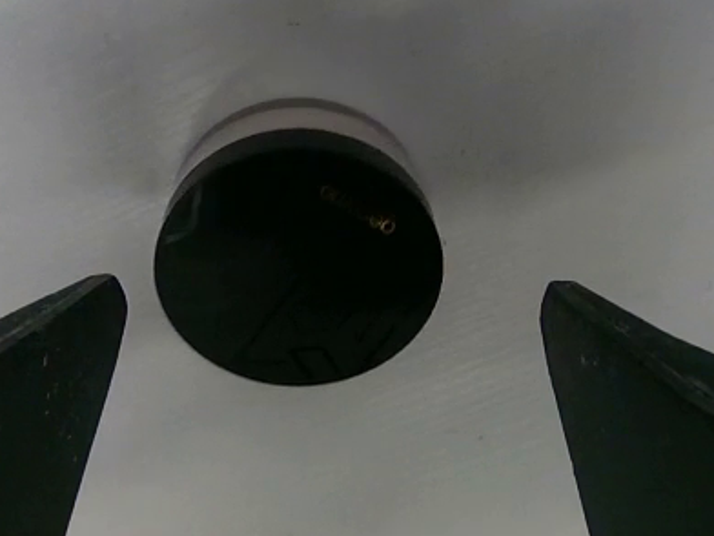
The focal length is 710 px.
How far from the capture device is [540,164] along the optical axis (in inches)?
6.66

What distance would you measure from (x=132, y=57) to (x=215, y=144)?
1.03 inches

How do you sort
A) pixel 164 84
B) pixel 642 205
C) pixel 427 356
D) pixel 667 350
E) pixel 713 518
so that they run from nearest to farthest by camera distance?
pixel 713 518, pixel 667 350, pixel 164 84, pixel 642 205, pixel 427 356

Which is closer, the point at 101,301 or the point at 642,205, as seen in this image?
the point at 101,301

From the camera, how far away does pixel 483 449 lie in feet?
0.734

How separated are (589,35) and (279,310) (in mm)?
90

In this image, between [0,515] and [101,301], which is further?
[101,301]

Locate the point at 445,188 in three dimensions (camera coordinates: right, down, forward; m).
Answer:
(0.021, -0.019, 0.171)

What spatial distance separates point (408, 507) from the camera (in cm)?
23.6

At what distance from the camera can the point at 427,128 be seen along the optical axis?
162 millimetres

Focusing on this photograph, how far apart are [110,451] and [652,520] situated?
162 millimetres

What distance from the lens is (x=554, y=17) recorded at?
149mm

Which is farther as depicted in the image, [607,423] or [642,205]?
[642,205]

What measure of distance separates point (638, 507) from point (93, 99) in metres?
0.130

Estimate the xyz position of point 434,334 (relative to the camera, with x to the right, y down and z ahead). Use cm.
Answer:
(2.1, 1.8, 19.6)

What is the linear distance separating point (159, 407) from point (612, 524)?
0.433 feet

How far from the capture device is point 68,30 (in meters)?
0.143

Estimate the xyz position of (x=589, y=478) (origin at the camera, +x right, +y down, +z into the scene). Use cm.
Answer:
(3.9, 3.6, 12.3)

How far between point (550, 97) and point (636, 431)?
0.085 meters

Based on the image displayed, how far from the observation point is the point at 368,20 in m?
0.147

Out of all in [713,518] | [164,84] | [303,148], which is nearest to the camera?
[713,518]

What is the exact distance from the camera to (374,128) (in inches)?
6.23

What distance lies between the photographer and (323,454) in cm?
21.9
